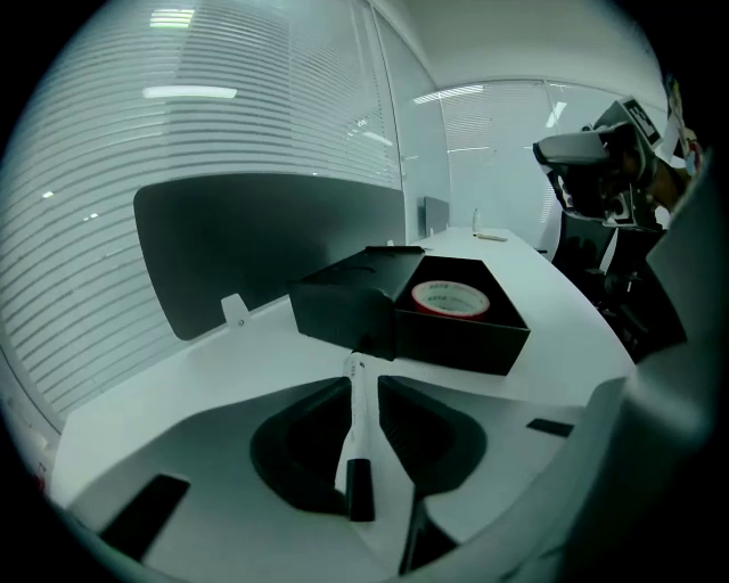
farther from camera: the spot at <393, 360> than the black box @ <456, 331>? (yes/no)
yes
Not the pixel distance, the real one: how far is the black box @ <456, 331> from the dark partition panel @ <256, 239>? Give it in centimetres.
30.2
depth from camera for the dark partition panel @ <256, 239>
Give it in centimetres.
25.1
Tell me how far into the scene the red tape roll @ <448, 300> sits, measured from the camera. Give it in centimetres.
21.5
Given 20 cm, is the spot at <445, 313> nearer the camera than that? (yes/no)
yes
What's the distance to the spot at <350, 132> from the camera position? Give it in centimetres.
40.1
